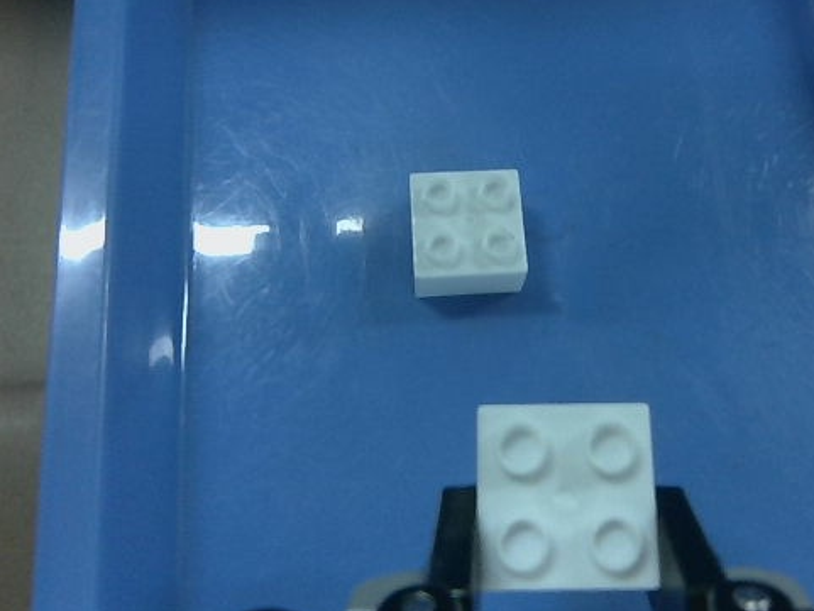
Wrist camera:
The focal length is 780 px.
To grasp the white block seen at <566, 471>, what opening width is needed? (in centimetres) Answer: 3.2 cm
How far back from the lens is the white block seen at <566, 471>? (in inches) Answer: 5.6 in
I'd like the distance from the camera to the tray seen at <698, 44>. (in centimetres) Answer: 27.3 cm
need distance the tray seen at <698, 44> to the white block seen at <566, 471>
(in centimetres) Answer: 18.1 cm
